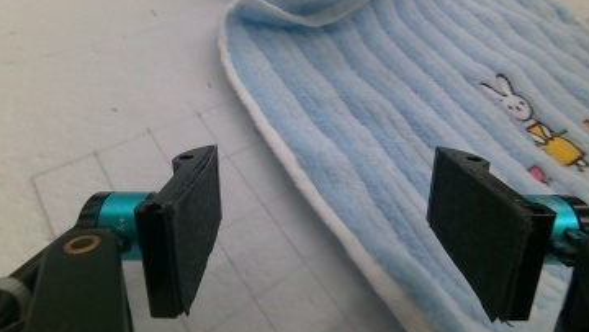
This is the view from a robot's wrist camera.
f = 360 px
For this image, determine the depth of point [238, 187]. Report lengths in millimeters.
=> 126
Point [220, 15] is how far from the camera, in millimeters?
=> 181
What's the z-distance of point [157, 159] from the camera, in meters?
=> 0.126
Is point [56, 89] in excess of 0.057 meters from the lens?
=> yes
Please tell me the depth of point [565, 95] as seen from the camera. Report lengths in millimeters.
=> 196
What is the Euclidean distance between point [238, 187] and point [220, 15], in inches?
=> 4.1
